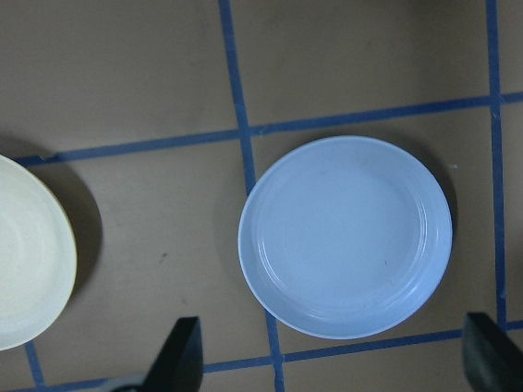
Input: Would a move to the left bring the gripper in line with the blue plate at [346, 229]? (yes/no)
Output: No
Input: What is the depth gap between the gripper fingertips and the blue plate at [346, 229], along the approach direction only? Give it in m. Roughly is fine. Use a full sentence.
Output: Ignoring sideways offset, the blue plate at [346, 229] is ahead of the fingertips along the approach axis by 0.26 m.
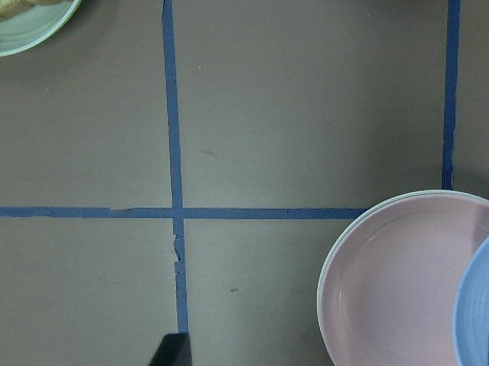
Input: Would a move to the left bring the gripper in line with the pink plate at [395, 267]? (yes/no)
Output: No
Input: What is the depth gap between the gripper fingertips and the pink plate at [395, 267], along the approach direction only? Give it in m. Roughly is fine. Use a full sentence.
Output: Ignoring sideways offset, the pink plate at [395, 267] is ahead of the fingertips along the approach axis by 0.27 m.
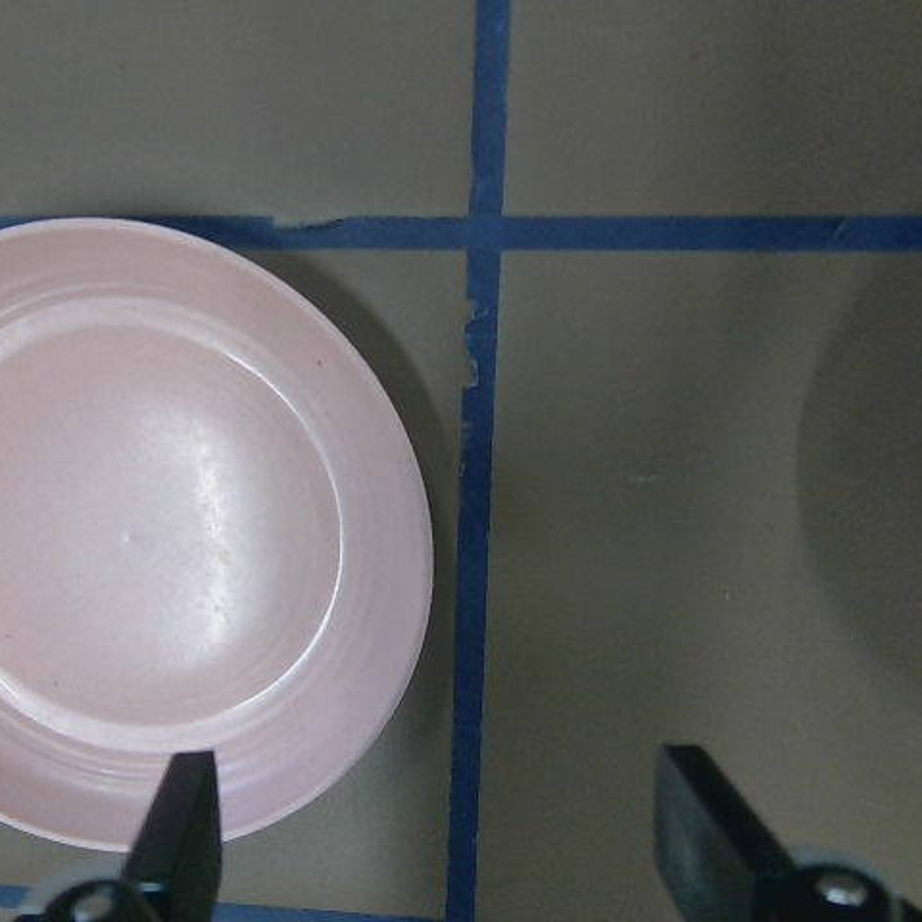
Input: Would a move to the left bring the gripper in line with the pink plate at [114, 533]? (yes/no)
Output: Yes
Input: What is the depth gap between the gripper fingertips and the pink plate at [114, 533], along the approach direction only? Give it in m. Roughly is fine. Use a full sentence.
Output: Ignoring sideways offset, the pink plate at [114, 533] is ahead of the fingertips along the approach axis by 0.14 m.
